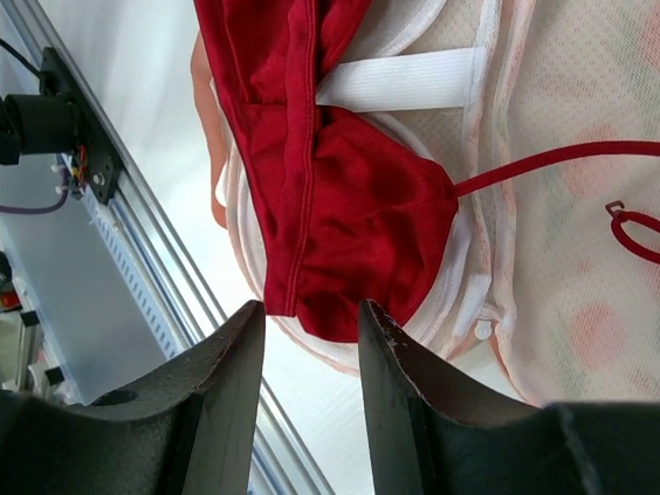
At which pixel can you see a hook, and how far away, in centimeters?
(614, 207), 17.6 centimeters

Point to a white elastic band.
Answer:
(405, 78)

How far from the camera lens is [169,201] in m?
0.42

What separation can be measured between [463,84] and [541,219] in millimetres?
65

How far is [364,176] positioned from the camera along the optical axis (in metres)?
0.20

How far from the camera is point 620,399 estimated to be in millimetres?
189

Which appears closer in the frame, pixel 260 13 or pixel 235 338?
pixel 235 338

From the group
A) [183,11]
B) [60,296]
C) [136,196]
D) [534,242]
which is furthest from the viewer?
[60,296]

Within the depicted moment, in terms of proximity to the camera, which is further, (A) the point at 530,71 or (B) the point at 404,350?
(A) the point at 530,71

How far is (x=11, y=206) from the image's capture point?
78.9 centimetres

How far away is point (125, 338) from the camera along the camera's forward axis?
0.55 metres

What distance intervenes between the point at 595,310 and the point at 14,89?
2.560ft

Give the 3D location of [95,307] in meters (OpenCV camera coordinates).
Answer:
(-0.311, 0.079, 0.599)

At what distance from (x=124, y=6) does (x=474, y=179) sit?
368mm

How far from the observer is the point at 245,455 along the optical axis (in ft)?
0.36

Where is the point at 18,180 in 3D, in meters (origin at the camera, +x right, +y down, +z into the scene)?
(-0.512, -0.109, 0.735)

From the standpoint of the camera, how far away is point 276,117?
23.0cm

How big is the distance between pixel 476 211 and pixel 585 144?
48mm

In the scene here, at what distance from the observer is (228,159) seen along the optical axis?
0.33 meters
